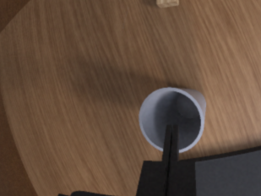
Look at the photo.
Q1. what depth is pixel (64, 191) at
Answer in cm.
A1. About 46.0 cm.

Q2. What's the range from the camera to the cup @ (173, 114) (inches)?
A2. Roughly 11.2 in.

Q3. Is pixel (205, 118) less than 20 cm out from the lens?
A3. nope

